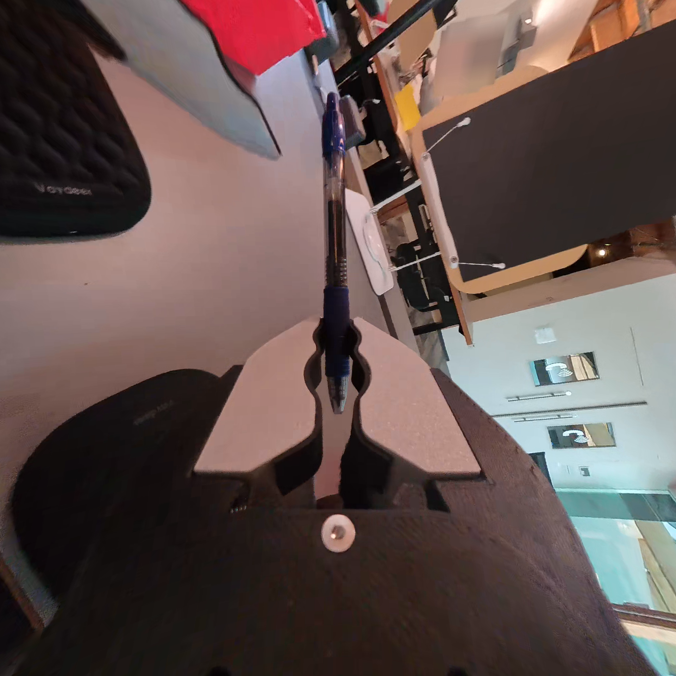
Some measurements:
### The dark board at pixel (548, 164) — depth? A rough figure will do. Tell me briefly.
Roughly 488 mm.

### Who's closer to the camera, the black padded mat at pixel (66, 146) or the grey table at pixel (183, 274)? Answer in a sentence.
That would be the black padded mat.

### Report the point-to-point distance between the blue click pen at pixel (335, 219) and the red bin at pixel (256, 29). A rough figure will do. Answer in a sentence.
It comes to 352 mm.

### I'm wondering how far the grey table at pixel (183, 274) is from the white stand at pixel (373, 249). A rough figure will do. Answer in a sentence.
I get 474 mm.

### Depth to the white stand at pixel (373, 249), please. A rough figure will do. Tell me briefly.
Maybe 627 mm.

